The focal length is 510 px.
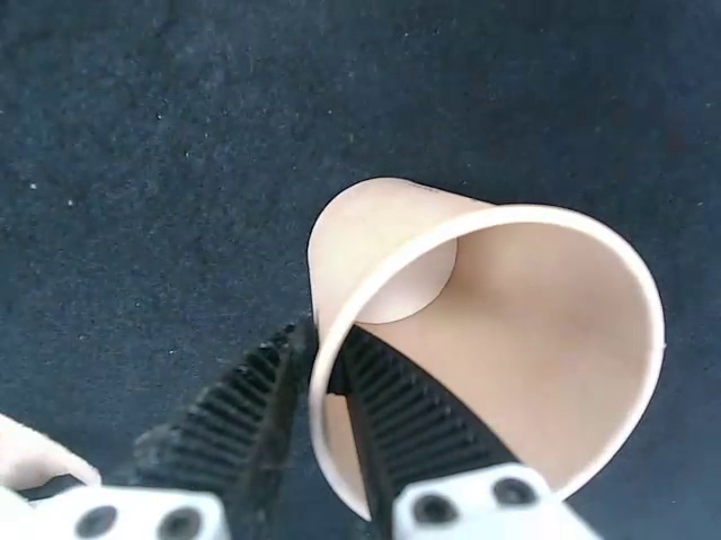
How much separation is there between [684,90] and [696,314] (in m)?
0.091

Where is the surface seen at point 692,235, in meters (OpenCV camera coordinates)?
(0.127, -0.010, 0.194)

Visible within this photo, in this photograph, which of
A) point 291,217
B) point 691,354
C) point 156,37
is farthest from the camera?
point 691,354

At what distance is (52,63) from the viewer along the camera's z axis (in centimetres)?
15.3

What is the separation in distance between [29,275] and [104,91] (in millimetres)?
71

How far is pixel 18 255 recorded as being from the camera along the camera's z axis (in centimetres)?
17.6

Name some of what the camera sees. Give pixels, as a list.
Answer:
- loose paper cup (507, 326)

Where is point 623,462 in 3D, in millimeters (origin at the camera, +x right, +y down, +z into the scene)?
(123, 92, 236)

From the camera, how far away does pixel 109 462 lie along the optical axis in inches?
8.46

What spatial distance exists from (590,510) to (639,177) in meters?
0.162

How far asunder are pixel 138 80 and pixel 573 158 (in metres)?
0.145

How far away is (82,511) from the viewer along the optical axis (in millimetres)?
74

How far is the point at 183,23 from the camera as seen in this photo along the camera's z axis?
0.151m

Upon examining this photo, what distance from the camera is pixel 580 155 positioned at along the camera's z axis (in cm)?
17.8

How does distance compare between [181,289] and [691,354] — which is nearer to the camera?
[181,289]

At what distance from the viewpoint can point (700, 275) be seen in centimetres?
20.1

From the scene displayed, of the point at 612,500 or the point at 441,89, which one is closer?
the point at 441,89

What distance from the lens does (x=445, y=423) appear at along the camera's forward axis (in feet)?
0.310
